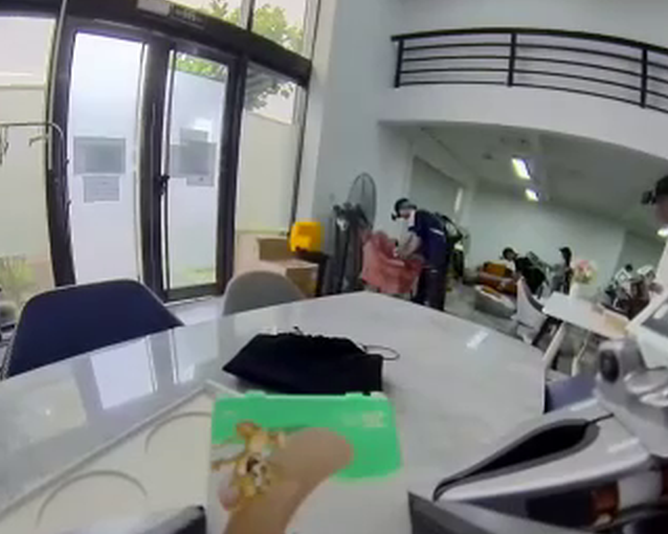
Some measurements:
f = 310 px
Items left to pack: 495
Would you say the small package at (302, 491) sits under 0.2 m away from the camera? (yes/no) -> Yes.
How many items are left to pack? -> 495 items
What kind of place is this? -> It is a bright indoor room with glass doors and a balcony railing above.
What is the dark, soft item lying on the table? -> a black cloth pouch
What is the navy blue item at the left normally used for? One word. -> sitting
